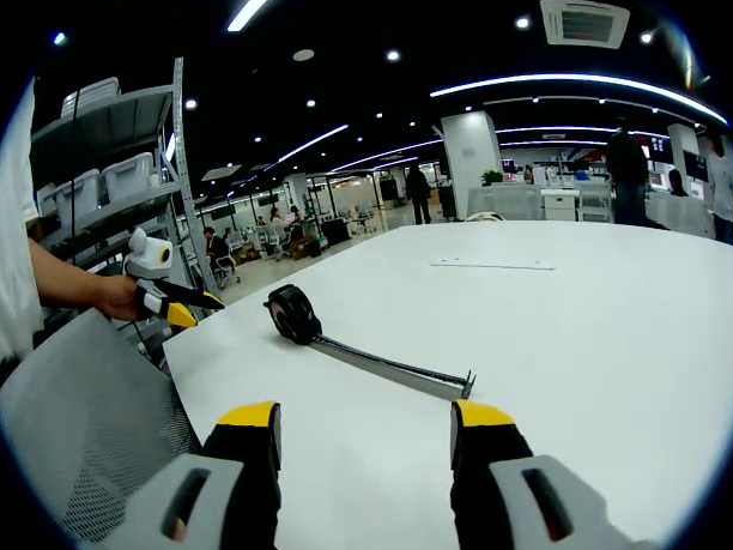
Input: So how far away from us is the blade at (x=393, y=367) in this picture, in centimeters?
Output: Approximately 26.8 centimeters.
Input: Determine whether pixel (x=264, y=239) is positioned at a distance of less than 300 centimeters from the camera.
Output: No.
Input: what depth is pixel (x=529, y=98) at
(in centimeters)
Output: Approximately 317.6 centimeters.
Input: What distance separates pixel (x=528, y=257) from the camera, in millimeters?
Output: Approximately 514 millimeters.
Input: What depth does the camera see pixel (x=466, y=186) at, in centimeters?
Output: Approximately 470.0 centimeters.
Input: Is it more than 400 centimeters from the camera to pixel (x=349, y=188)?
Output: Yes.
